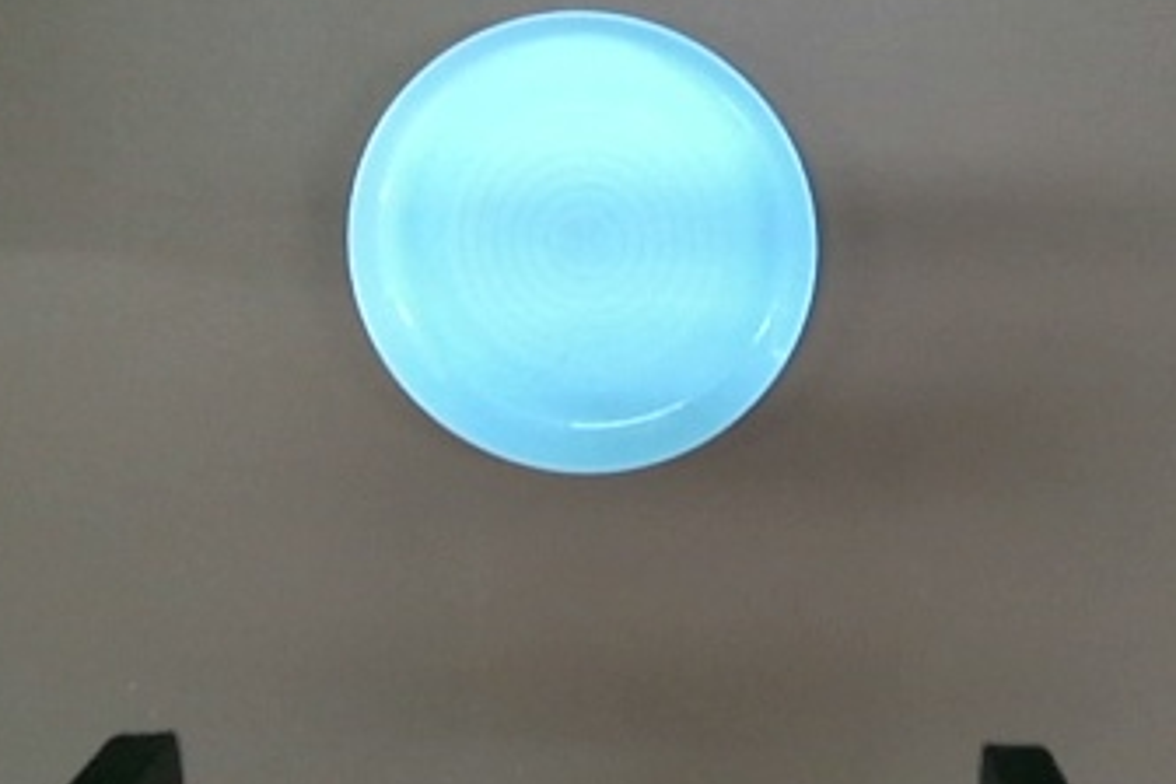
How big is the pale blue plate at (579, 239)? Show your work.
Physical span ~ 18.8 cm
Edges: (417, 76), (749, 407)
Span in the image = sqrt((749 - 417)**2 + (407 - 76)**2) = 469 px
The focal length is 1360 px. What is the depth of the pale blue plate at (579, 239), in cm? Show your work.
Distance = focal length * physical span / span in the image = 1360 * 18.8 / 469 = 54.5 cm
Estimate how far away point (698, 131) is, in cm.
53.9
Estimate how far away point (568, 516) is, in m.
0.579
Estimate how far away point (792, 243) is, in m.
0.543
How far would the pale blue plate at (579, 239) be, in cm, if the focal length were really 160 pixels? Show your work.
Distance = focal length * physical span / span in the image = 160 * 18.8 / 469 = 6.4 cm
